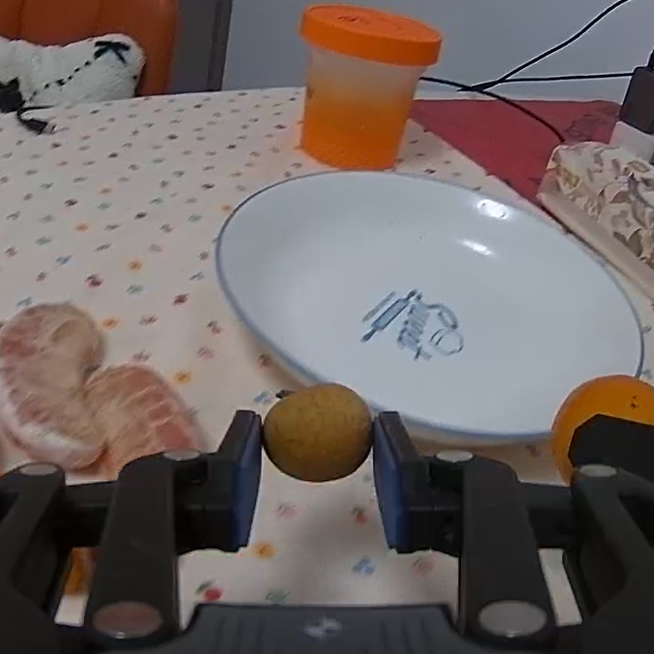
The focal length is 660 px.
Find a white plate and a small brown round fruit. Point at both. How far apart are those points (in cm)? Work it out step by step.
White plate: at (328, 248), depth ≈ 35.8 cm
Small brown round fruit: at (317, 433), depth ≈ 14.5 cm
Offset across the image ≈ 4.9 cm
Depth offset = 35.8 - 14.5 = 21.3 cm
Straight-line distance = √(offset across the image² + depth offset²) = √(4.9² + 21.3²) = 21.9 cm
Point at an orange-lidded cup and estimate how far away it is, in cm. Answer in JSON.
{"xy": [368, 85], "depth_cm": 45.0}
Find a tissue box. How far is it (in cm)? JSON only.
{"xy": [637, 213], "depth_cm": 40.2}
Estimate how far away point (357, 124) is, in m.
0.470
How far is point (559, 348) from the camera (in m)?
0.319
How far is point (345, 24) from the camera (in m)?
0.433
